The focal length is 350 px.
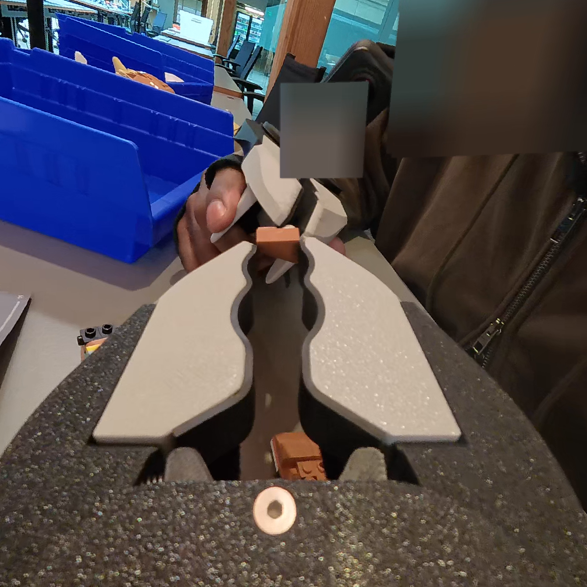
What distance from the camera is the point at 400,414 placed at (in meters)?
0.070

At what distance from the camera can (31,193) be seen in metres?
0.255

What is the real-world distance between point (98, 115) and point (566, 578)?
511 mm

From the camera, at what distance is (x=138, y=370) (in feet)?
0.249

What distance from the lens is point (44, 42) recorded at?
1.133 metres

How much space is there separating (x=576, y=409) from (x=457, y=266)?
140 millimetres

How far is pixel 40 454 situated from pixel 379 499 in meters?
0.056

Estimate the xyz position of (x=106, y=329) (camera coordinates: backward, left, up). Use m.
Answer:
(-0.181, 0.098, -0.018)

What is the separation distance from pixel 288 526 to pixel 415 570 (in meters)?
0.017

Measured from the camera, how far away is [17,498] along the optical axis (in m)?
0.055

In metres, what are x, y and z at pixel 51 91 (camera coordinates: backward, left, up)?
(-0.394, 0.290, 0.242)

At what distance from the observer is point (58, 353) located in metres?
0.201

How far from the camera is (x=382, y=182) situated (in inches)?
17.26

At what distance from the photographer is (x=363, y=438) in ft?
0.221

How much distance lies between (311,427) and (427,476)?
0.95 inches

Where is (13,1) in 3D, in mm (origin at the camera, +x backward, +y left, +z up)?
(-2608, 2281, 2371)

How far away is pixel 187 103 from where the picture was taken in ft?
1.258
